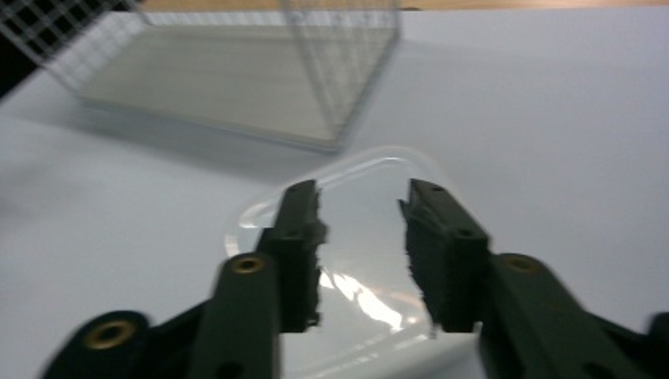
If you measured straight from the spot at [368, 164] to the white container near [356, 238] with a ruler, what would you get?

0.063 metres

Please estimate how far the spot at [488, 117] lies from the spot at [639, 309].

0.154 metres

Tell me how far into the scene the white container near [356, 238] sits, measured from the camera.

0.238 metres

